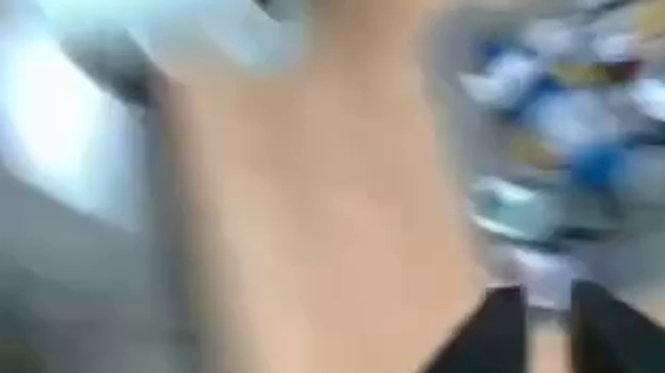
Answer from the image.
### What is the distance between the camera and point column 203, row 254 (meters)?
about 0.800 metres

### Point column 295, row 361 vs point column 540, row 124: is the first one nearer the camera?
no

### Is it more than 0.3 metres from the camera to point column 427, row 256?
yes

